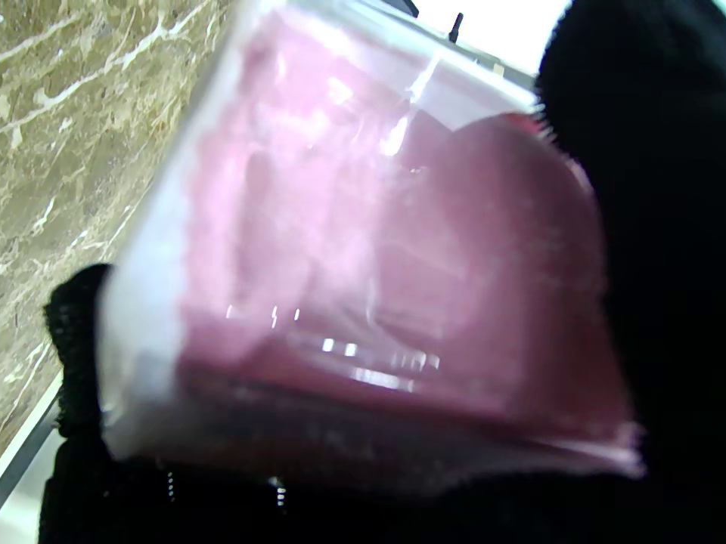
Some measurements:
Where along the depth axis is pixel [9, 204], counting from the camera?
Depth: 258 mm.

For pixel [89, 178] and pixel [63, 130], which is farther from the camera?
Looks like pixel [89, 178].

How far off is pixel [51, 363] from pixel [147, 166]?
I get 231 mm.

